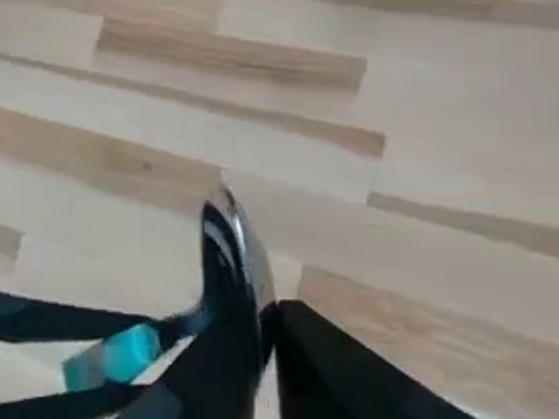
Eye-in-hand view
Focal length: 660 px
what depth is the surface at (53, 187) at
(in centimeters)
48.7
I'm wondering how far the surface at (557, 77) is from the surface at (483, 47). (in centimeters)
4.4
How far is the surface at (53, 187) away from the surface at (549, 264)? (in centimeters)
34.1
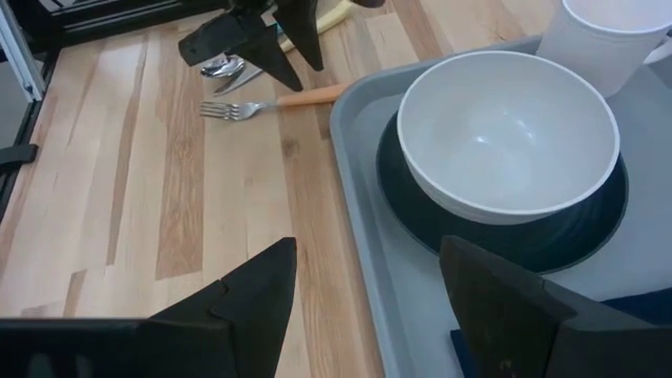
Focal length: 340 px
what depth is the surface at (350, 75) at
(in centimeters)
40.3
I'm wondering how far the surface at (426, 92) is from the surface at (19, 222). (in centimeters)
44.2
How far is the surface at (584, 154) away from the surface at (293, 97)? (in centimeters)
28.8
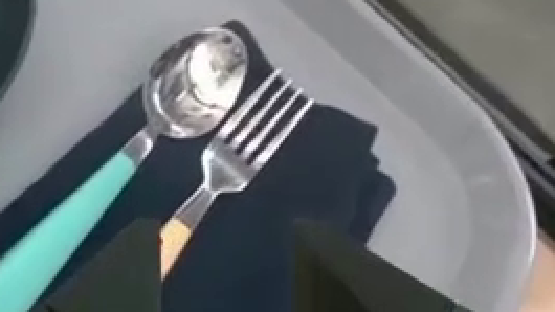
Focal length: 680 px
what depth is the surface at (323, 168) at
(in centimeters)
30.4
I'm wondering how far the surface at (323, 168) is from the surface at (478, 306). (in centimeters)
9.1
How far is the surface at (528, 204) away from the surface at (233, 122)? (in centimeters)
15.6
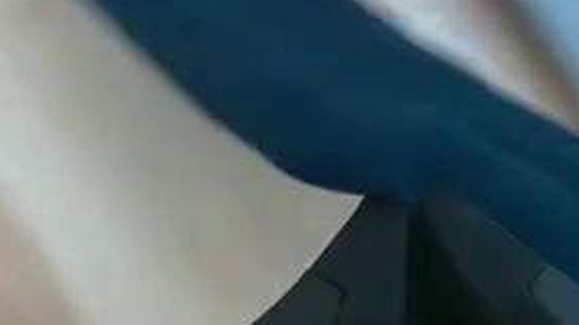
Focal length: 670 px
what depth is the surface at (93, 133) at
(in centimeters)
24.5
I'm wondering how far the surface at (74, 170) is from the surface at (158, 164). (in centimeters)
3.0
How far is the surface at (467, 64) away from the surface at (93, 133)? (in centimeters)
14.1
